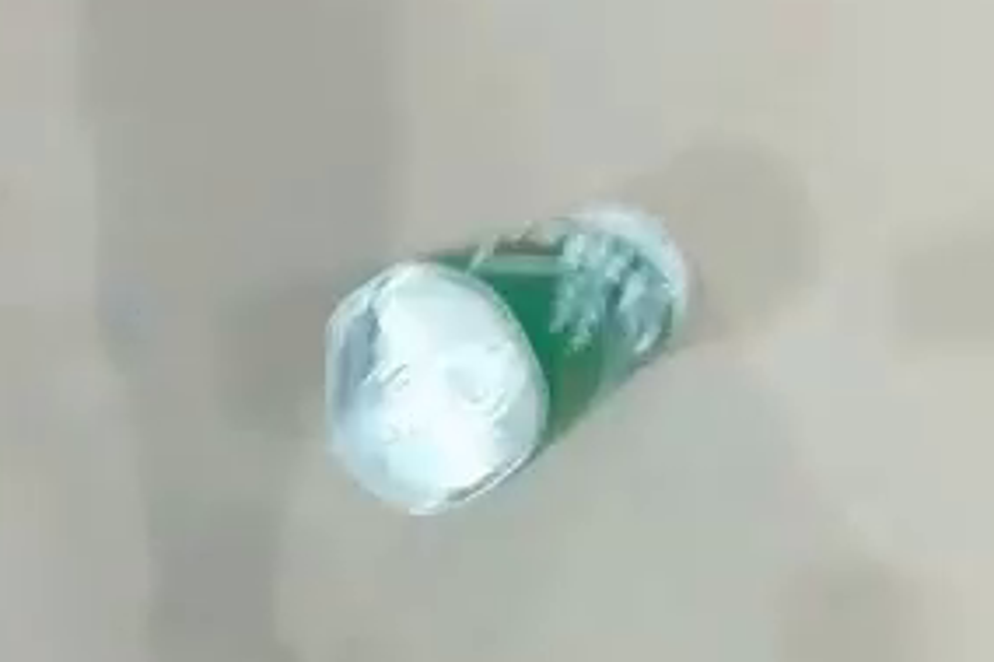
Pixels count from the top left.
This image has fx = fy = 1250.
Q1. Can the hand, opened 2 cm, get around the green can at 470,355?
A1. No

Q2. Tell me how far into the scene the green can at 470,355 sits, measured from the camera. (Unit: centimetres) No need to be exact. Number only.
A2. 26

